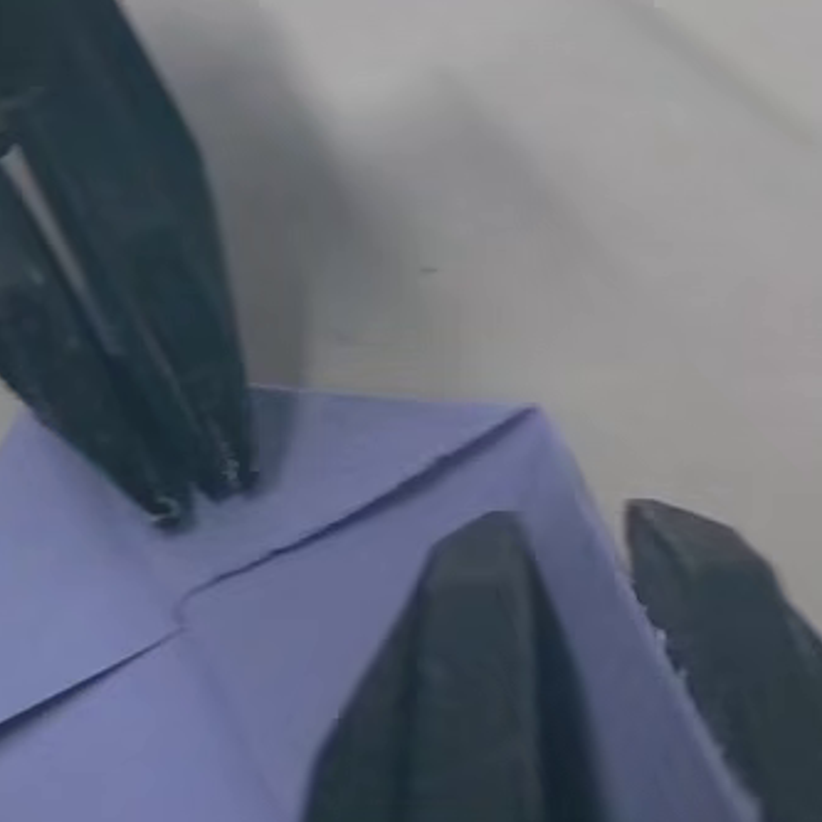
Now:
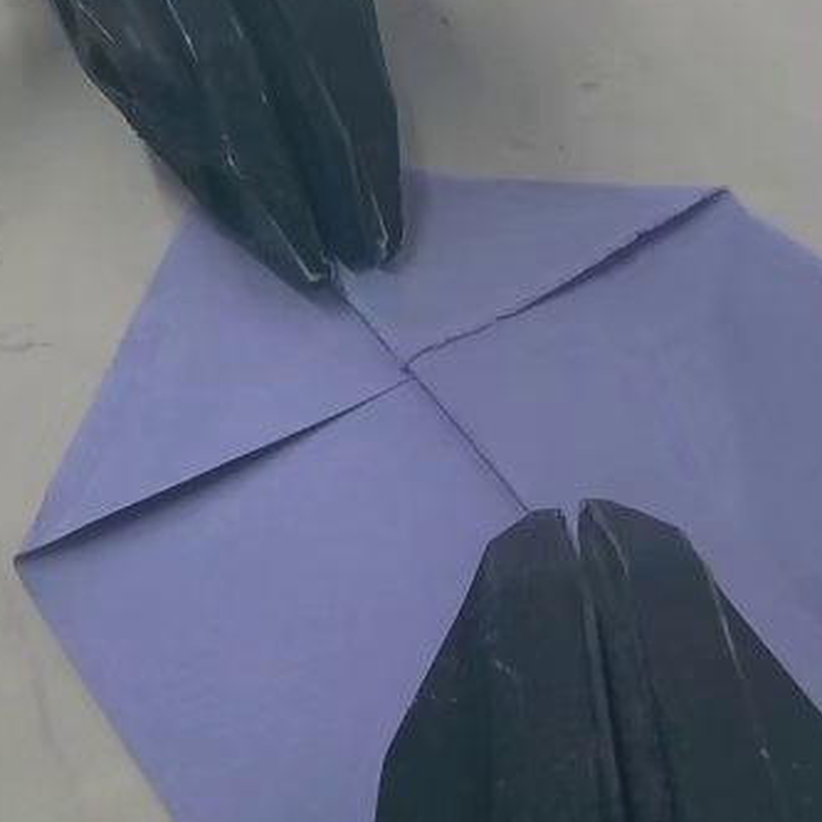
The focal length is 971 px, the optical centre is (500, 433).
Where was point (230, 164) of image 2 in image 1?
moved
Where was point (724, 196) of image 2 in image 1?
[532, 414]
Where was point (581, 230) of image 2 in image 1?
[390, 454]
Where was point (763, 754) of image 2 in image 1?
on the gripper
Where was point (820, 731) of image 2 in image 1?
on the gripper
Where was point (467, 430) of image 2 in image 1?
[229, 706]
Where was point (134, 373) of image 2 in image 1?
out of view
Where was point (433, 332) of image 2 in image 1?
[215, 585]
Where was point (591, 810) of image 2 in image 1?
on the gripper
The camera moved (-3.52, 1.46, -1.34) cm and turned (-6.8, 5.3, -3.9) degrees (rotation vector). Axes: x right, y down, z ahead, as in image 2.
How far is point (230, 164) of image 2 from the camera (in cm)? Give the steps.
Same point in image 1: it moved, so can't triangulate
Estimated depth ≈ 11.5 cm
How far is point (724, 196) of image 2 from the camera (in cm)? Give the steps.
Same point in image 1: (532, 414)
Lens distortion: small
With the camera's turn undone = (532, 414) rotated by (6.8, -5.3, 3.9) degrees = (447, 297)
Shift in x = 447 − 724 = -277 px
Pixels from centre = 447 − 500 = -53 px
Depth = (focal length × move right − pixels from centre × move ahead) / shift = (971 × (-3.52) − (-53) × (-1.34)) / (-277) = (-3417.92 − 71.02) / (-277) = -3488.94 / (-277) = 12.6 cm
